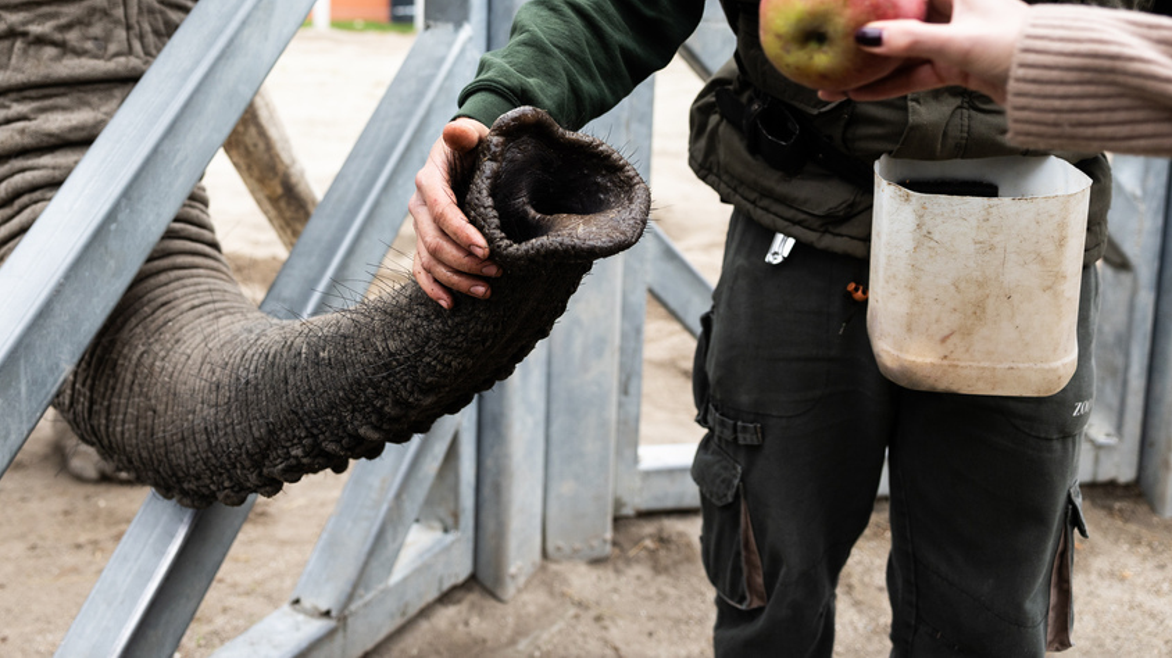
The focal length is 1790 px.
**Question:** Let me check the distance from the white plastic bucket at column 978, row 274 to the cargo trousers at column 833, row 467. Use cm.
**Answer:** 36

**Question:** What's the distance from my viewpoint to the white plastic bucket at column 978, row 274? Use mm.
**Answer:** 1790

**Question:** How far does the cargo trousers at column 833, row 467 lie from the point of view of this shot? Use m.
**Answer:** 2.04

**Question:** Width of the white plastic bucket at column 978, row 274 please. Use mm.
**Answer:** 238

